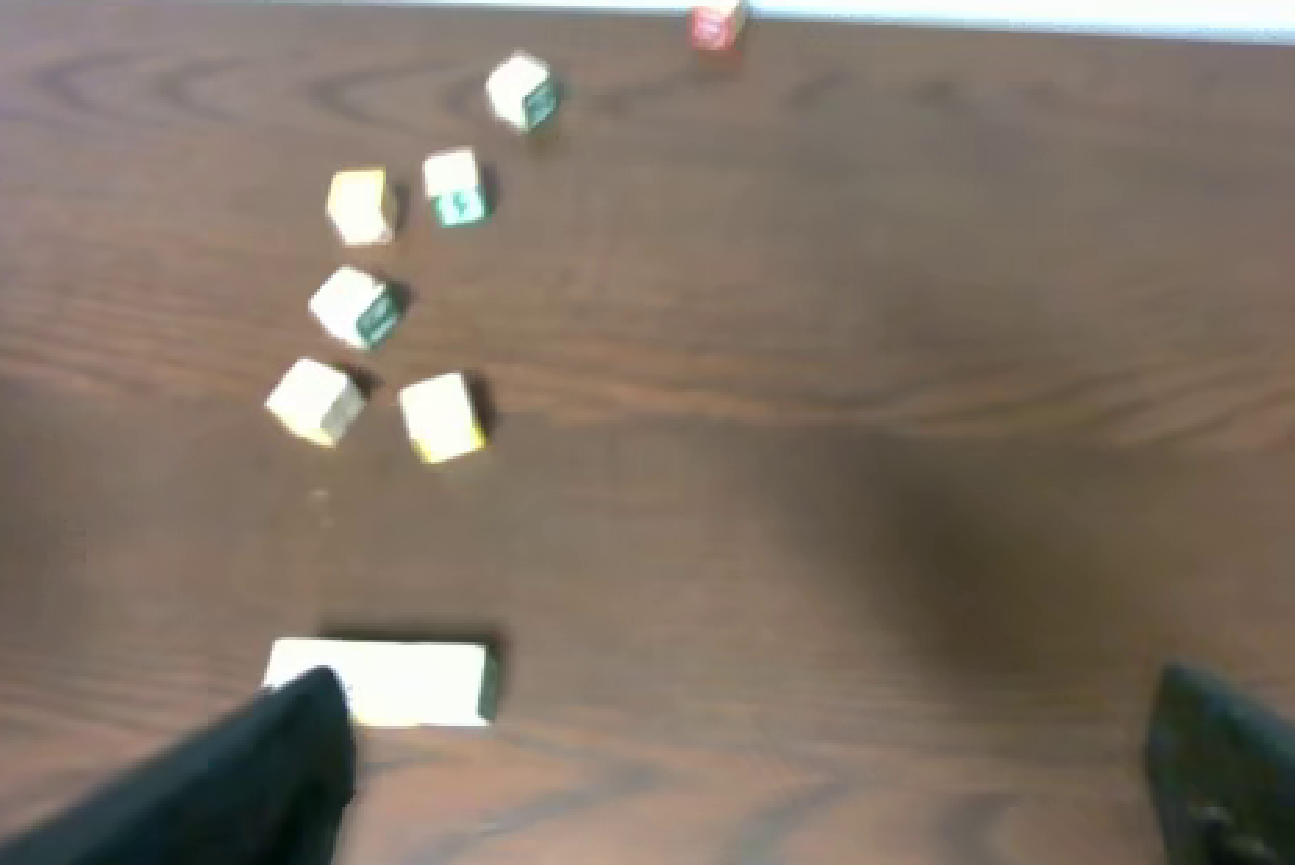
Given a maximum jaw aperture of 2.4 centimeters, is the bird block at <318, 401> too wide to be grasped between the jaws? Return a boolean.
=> true
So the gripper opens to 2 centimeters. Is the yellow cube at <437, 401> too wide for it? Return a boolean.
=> true
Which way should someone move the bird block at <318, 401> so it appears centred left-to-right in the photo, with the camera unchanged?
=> right
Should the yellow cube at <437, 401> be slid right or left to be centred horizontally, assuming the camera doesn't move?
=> right
